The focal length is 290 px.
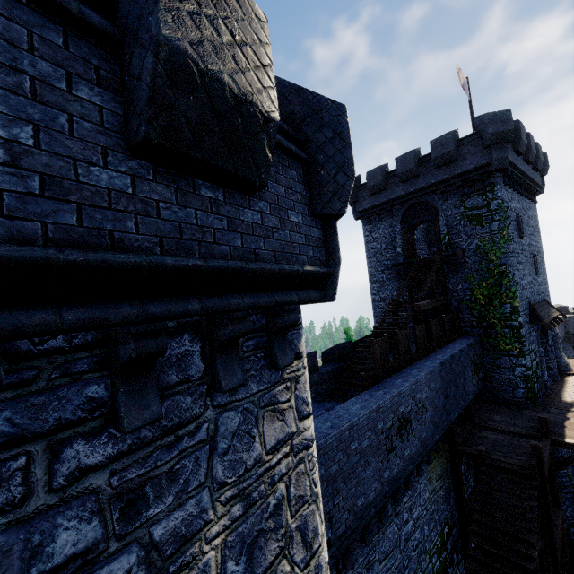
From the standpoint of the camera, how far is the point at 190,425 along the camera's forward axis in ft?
9.45

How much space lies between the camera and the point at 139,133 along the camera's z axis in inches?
80.7

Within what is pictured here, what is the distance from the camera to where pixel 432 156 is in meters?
18.9

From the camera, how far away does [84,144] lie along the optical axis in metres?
1.95

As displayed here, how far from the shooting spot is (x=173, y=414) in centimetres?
275

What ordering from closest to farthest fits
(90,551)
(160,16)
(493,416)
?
(160,16), (90,551), (493,416)

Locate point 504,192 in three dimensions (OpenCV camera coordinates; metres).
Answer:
(13.18, -5.73, 17.39)

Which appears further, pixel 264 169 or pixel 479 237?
pixel 479 237

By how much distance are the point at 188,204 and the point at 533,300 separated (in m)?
23.8

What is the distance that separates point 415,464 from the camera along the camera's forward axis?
10.4 meters

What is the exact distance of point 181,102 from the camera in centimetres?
215

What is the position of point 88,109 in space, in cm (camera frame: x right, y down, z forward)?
(-138, -123, 199)

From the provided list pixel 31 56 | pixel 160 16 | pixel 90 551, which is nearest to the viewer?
pixel 31 56

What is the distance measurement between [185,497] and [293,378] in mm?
2039

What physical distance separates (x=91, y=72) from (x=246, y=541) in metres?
4.69

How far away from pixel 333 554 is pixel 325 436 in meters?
2.84

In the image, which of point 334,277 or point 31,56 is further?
point 334,277

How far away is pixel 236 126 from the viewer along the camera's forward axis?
2.59 m

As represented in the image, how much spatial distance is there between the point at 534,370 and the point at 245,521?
20924 mm

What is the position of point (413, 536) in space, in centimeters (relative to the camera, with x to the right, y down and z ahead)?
(470, 925, 1063)

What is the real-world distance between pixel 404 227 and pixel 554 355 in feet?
45.6

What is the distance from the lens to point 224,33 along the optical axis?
8.04 feet

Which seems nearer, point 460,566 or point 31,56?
point 31,56
